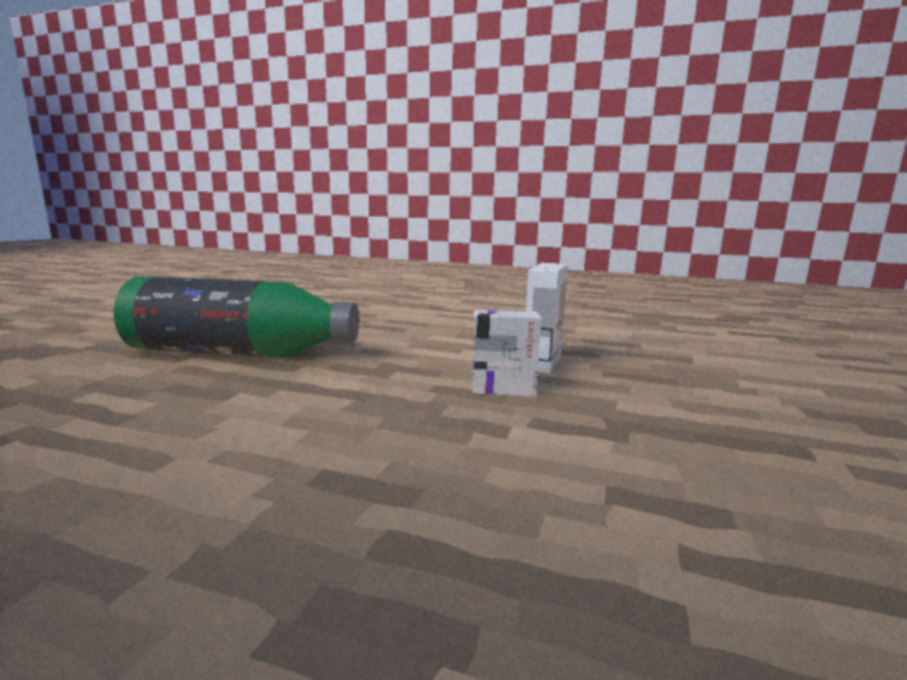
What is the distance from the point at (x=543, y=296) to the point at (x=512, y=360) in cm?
6.1 centimeters
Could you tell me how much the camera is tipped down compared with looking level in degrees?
15 deg
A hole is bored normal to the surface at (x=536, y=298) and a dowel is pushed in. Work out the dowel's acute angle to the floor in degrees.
0 deg
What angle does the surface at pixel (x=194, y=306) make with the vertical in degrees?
26 deg
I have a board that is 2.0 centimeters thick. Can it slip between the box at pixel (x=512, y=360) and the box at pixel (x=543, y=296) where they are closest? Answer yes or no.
yes
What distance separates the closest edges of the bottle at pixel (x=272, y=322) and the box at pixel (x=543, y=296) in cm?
12.6 centimeters
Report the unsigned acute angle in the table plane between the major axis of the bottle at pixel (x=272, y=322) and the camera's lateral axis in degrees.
6 deg
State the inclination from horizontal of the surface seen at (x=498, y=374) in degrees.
90 deg
